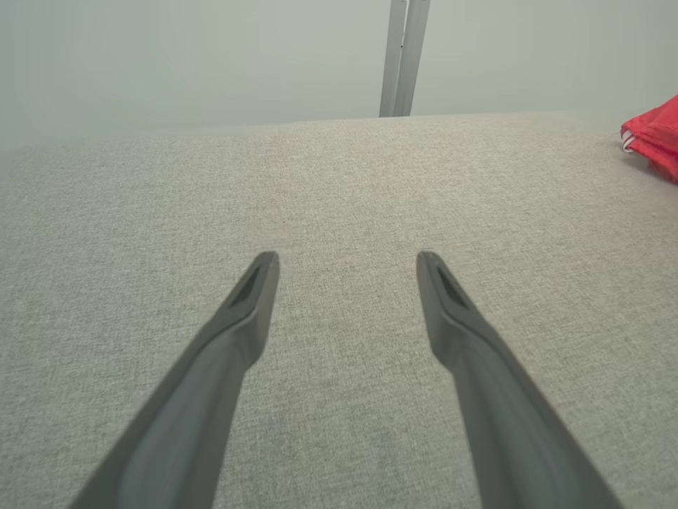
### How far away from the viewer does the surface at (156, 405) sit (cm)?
6 centimetres

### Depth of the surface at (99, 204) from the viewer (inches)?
10 inches

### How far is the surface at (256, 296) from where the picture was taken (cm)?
8 centimetres

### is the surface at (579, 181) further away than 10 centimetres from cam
yes

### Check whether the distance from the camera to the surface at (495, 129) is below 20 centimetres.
no

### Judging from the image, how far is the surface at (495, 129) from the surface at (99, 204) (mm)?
407 millimetres

